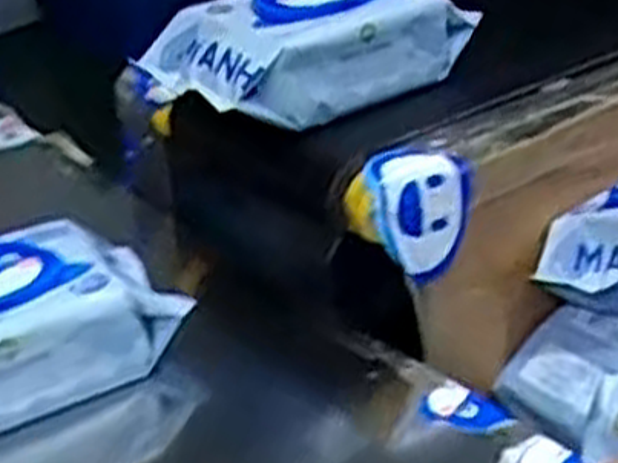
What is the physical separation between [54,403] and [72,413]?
1.7 centimetres

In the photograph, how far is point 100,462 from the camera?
0.801m

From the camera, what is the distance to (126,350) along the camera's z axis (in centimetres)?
77.3

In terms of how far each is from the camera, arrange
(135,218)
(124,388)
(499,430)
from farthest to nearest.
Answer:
(135,218) > (124,388) > (499,430)

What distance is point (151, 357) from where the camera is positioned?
78.6cm

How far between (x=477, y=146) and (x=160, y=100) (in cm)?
26.8

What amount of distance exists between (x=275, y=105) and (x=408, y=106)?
106 mm

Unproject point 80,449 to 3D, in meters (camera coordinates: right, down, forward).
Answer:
(-0.144, 0.139, 0.786)

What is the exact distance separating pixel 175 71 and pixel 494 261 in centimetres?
26.6

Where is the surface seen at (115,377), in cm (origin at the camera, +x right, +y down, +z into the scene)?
(-12.1, 9.2, 77.5)

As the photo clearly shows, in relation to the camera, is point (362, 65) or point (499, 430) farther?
point (362, 65)

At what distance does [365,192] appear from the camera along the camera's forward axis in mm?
771

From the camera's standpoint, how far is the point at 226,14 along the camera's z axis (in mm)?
874

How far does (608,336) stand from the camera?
847 mm

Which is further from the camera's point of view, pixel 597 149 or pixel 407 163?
pixel 597 149

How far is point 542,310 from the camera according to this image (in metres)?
0.919

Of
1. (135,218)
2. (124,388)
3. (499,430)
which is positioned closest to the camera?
(499,430)

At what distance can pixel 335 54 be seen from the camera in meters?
0.849

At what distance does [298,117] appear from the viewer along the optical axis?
2.728ft

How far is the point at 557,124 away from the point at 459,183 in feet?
0.362

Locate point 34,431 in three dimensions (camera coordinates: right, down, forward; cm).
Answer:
(-16.6, 12.2, 75.6)

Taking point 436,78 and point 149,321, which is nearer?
point 149,321

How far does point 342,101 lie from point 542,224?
18.2cm
